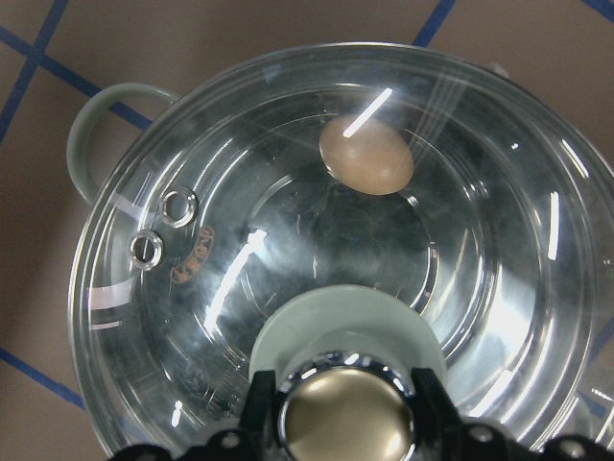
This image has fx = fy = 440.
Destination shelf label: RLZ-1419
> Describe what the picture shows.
A clear glass lid with a metallic-rimmed knob covers a pot holding a tan-brown egg-shaped object and a pale green rounded object, on a brownish tiled surface with blue lines.
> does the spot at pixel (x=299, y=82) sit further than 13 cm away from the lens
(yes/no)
Yes.
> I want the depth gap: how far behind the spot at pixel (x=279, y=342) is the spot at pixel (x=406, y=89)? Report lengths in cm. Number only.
2.8
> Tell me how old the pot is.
I can't tell the pot's age from the photo.
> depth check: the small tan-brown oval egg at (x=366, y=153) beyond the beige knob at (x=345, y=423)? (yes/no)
Yes.
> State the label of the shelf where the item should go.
RLZ-1419
